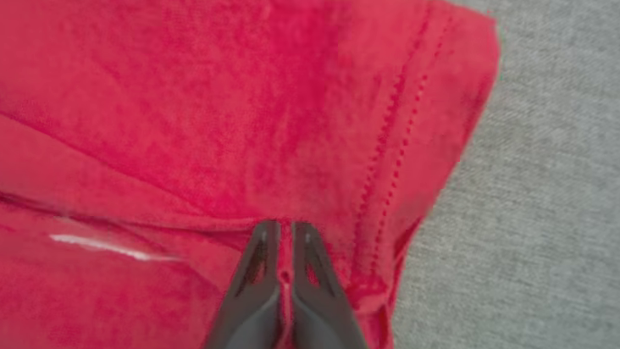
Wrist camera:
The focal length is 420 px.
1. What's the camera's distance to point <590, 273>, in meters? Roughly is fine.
0.11m
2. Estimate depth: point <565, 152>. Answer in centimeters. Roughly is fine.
11cm
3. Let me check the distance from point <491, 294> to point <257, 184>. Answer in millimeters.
66mm
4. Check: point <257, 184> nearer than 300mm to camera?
yes
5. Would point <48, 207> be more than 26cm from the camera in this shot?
no
